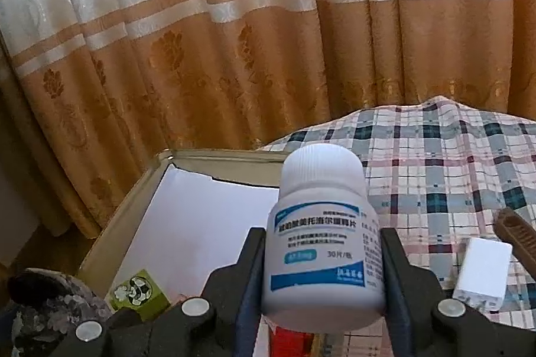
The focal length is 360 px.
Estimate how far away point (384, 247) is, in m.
0.103
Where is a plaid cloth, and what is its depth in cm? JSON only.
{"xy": [441, 162], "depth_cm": 36.9}
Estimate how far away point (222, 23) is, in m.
0.574
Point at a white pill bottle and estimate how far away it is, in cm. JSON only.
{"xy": [323, 277], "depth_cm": 8.5}
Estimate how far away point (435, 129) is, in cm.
41.2
